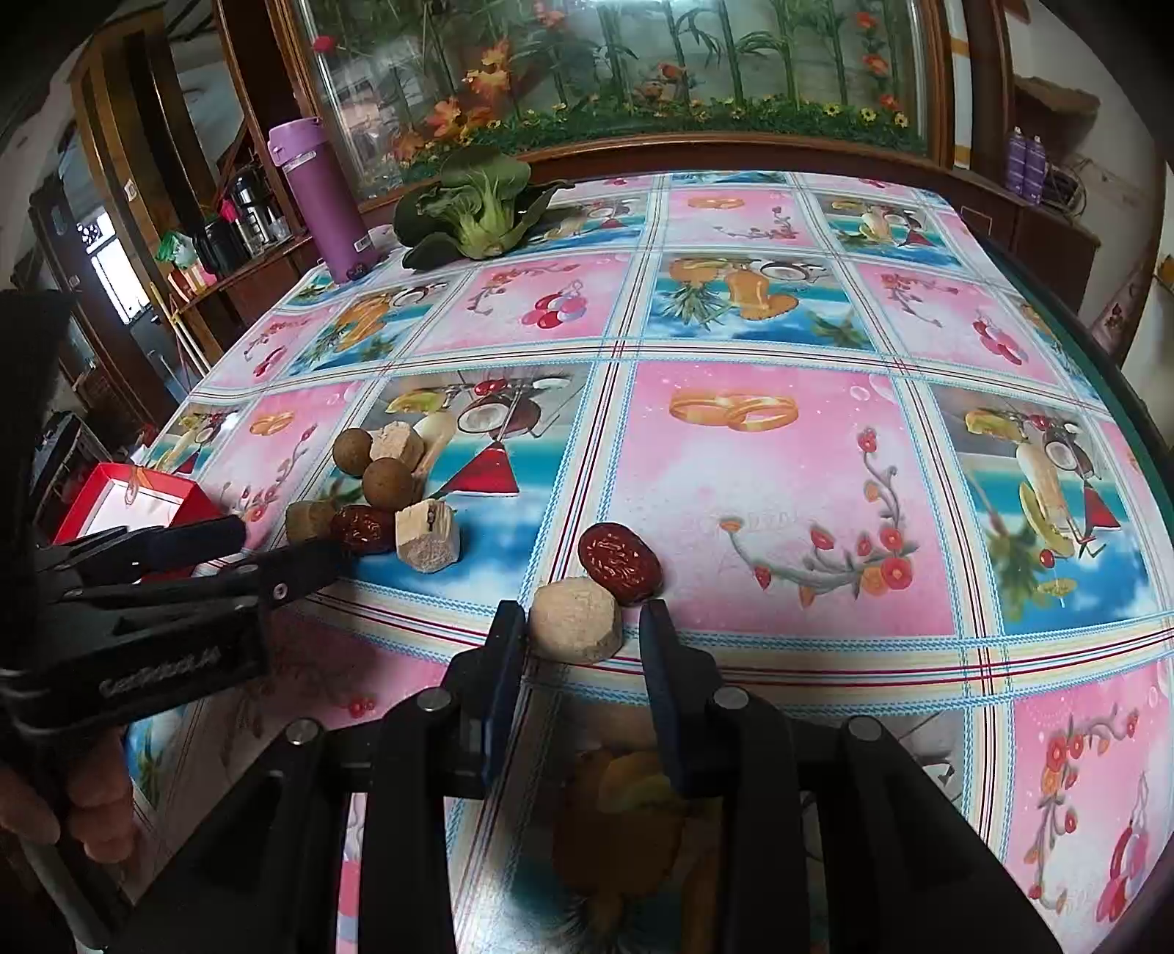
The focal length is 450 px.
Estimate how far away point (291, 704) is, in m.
0.127
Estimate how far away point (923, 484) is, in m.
0.136
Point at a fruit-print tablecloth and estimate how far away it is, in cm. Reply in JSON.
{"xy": [771, 470], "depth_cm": 15.5}
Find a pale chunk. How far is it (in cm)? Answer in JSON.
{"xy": [577, 621], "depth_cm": 11.9}
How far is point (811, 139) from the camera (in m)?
0.763
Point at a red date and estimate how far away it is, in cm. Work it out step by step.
Pixel: (618, 563)
Opposite edges: (599, 585), (643, 541)
Span in pixels = √((643 - 599)² + (585 - 541)²) = 62 px
Physical span ≈ 1.8 cm
Depth = focal length × physical span / span in pixels = 450 × 1.8 / 62 = 13.1 cm
